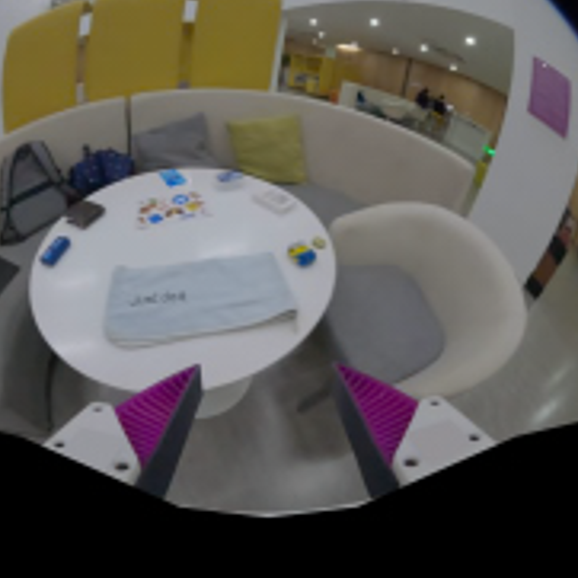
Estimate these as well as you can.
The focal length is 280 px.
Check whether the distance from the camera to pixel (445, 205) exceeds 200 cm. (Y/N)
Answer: N
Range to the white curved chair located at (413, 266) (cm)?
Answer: around 100.7 cm
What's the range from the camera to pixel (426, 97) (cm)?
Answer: around 591.4 cm
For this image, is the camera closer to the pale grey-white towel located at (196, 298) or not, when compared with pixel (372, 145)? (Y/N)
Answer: Y
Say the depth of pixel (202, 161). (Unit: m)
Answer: around 1.299 m
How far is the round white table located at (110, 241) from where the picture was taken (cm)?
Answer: around 60.4 cm
